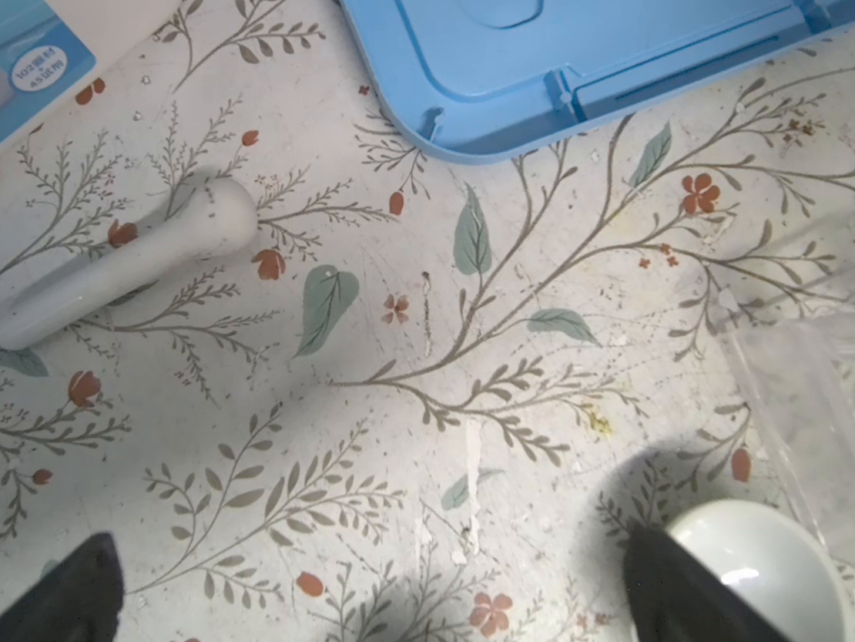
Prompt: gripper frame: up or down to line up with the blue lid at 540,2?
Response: up

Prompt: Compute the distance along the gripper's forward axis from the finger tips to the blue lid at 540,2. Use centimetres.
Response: 16.6 cm

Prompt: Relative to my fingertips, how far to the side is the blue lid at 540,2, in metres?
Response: 0.069 m to the right

